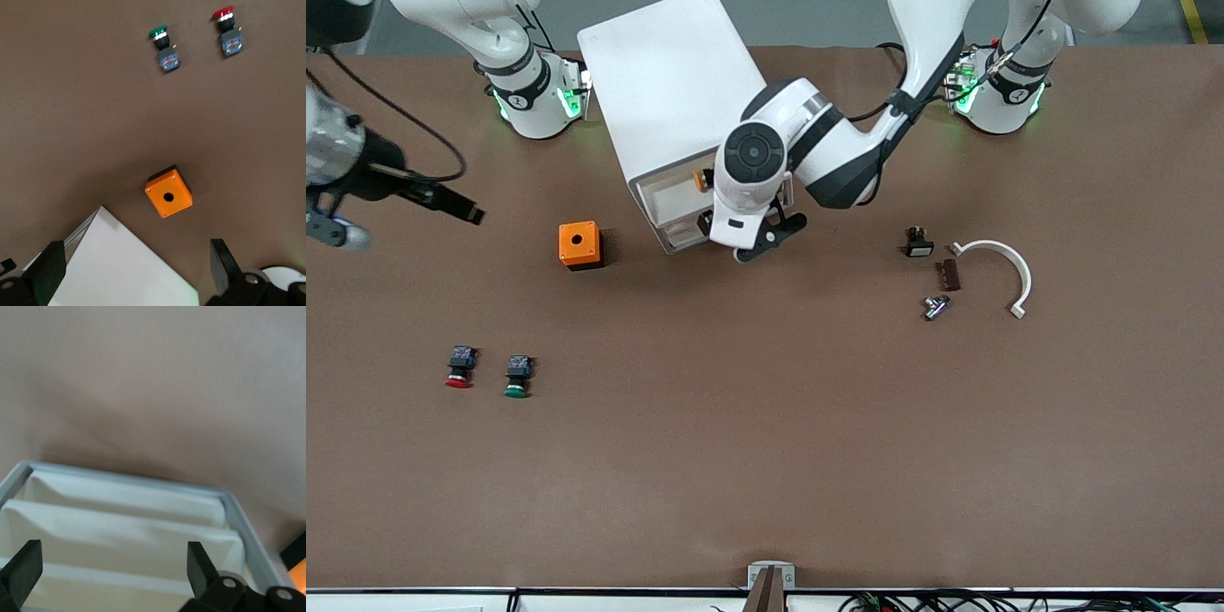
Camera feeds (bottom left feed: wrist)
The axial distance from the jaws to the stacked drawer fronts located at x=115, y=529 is 3.6 inches.
